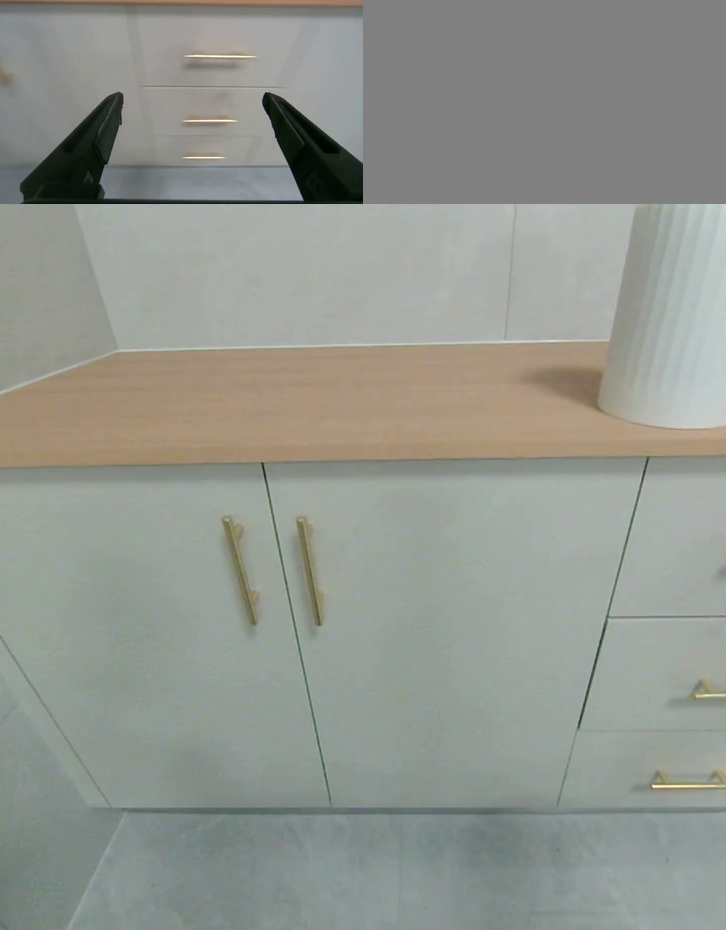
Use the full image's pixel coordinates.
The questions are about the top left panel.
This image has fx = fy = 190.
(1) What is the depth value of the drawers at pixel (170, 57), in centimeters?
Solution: 47 cm
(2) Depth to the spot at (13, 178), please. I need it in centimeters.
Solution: 85 cm
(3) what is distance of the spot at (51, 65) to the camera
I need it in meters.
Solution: 0.48 m
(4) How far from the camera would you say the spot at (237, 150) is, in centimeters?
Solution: 76 cm
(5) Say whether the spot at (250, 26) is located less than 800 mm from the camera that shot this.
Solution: yes
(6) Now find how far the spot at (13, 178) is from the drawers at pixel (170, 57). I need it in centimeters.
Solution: 96 cm
